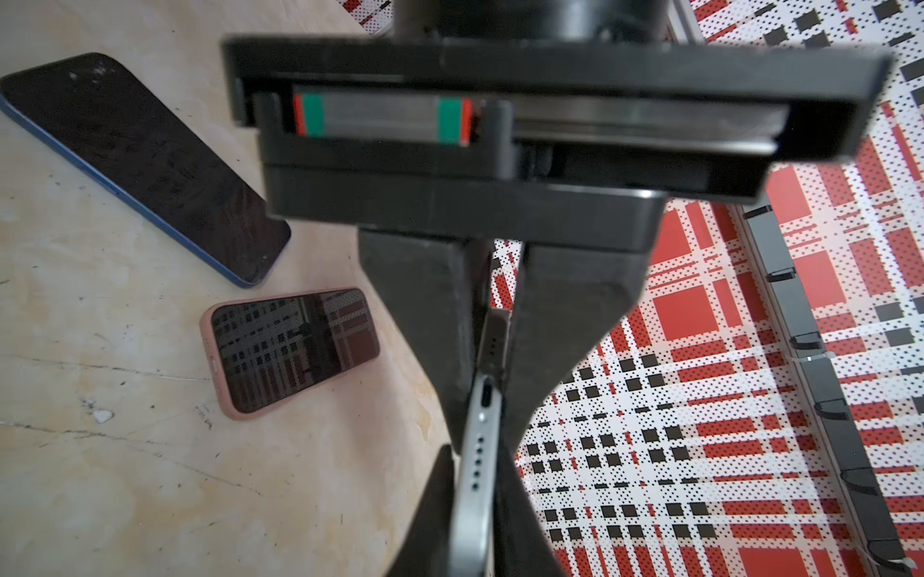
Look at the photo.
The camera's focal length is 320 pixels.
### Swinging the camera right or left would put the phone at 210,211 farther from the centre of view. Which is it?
right

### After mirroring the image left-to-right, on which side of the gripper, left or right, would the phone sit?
right

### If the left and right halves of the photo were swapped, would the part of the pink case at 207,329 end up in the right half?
yes

